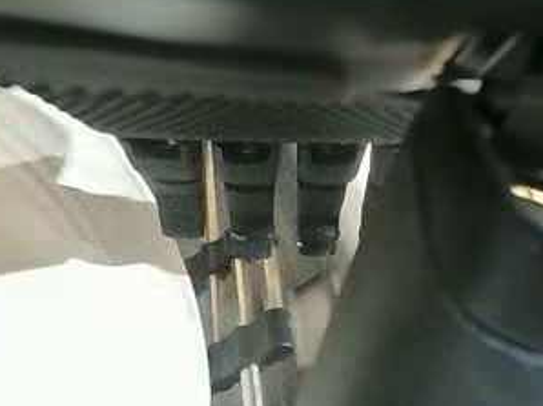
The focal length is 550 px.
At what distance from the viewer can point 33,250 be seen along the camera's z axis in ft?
0.69

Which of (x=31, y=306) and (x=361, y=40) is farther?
(x=31, y=306)

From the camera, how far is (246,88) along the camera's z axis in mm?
67

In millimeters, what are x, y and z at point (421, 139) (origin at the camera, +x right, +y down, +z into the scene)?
(16, -7, 61)

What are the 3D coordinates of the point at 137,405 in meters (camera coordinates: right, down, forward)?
(-0.049, 0.074, 0.201)

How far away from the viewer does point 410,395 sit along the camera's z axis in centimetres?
5.9

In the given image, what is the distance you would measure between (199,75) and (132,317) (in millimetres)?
172

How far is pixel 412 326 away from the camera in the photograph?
0.192 feet

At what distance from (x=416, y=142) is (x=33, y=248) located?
0.18 metres

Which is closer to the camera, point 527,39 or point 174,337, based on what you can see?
point 527,39

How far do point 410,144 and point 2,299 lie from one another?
0.17 metres

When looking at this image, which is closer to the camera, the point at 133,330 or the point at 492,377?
the point at 492,377

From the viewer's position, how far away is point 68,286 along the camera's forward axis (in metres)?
0.21

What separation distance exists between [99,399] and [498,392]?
17.1 centimetres

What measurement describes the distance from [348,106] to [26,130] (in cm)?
16.3

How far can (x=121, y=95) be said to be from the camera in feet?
0.24

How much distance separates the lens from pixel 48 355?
19.1 cm

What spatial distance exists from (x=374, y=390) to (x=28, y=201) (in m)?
0.18

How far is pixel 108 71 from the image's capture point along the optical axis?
0.219 ft

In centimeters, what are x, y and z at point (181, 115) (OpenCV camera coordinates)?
(-1.2, -1.1, 7.9)

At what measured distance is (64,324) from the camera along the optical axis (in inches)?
7.88
